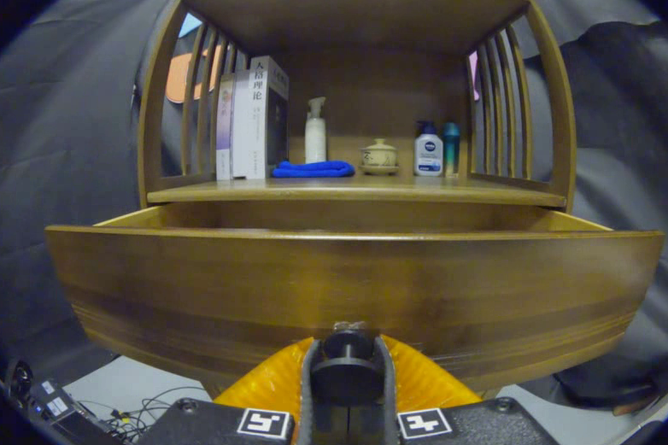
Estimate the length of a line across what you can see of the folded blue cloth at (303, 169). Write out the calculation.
Physical span ≈ 14.4 cm
Edges: (273, 169), (354, 169)
Span in the image = 354 − 273 = 81 px
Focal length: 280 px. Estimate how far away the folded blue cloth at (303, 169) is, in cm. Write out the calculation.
Depth = focal length × physical span ÷ span in the image = 280 × 14.4 ÷ 81 = 49.8 cm
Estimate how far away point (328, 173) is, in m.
0.467
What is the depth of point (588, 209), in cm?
65.6
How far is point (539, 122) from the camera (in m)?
0.750
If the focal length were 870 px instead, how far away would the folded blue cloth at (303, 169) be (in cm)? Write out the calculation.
Depth = focal length × physical span ÷ span in the image = 870 × 14.4 ÷ 81 = 154.7 cm
